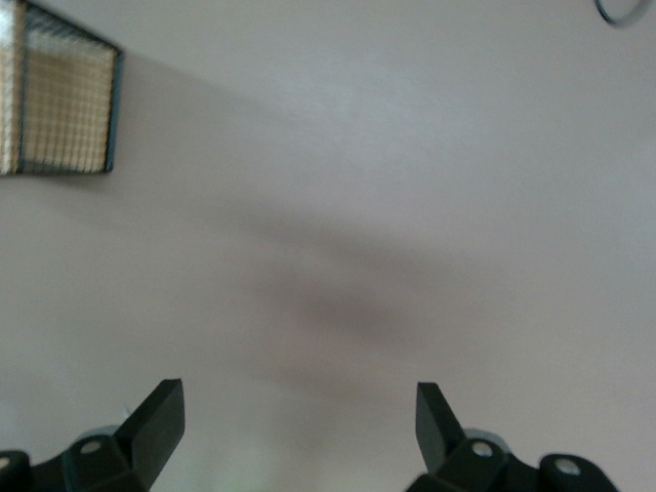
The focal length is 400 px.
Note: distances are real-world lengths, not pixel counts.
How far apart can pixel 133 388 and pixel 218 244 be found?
266mm

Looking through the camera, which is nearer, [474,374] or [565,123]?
[565,123]

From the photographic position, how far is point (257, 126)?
19.78 inches

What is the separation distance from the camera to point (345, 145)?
50.1 cm

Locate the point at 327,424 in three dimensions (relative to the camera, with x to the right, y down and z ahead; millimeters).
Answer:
(-5, 264, 587)

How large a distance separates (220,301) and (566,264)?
469 millimetres

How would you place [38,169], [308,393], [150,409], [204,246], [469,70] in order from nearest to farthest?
[150,409], [38,169], [469,70], [204,246], [308,393]

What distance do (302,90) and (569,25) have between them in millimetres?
322

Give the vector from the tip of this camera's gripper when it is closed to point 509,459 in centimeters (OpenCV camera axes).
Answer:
(5.8, -0.4, -6.0)

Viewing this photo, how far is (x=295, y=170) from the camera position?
1.677 ft

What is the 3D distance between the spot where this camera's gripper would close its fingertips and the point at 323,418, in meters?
0.464

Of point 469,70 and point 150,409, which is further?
point 469,70

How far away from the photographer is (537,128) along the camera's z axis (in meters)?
0.486

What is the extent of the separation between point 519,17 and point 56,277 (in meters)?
0.693

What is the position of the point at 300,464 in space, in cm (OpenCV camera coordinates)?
(-4.6, 33.3, 60.5)

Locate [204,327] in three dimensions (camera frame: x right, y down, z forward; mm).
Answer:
(-180, 114, 564)

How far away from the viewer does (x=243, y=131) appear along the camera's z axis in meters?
0.504

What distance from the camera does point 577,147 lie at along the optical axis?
0.488 metres

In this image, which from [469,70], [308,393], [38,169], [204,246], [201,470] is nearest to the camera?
[38,169]

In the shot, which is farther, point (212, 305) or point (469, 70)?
point (212, 305)

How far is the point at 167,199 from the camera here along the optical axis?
52.8cm

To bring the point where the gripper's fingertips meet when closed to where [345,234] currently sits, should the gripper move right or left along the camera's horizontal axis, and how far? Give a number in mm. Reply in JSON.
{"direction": "right", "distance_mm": 31}

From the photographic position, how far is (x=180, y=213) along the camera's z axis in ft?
1.743

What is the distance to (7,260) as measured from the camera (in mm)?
558

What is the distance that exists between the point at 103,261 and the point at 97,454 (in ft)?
1.680

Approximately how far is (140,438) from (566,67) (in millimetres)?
559

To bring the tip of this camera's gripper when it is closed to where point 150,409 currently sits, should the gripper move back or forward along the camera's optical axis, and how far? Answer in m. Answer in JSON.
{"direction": "back", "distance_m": 0.038}
